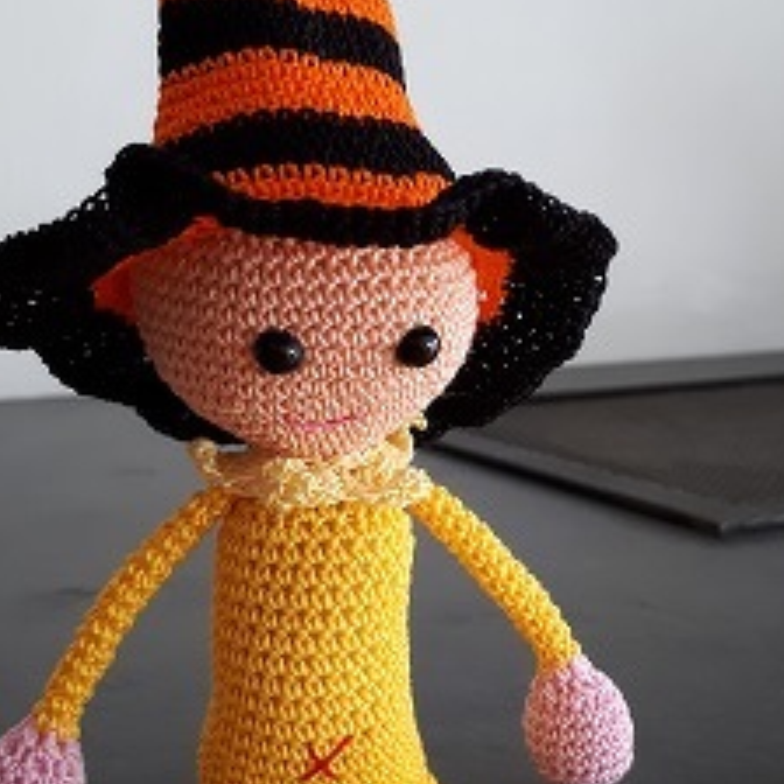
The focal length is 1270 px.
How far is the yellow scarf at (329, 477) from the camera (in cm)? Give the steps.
Opposite edges: (208, 483), (424, 471)
Actual size ≈ 4.6 cm
Size in pixels = √((424 - 208)² + (483 - 471)²) = 216 px
Depth = focal length · actual size / size in pixels = 1270 · 4.6 / 216 = 27.0 cm
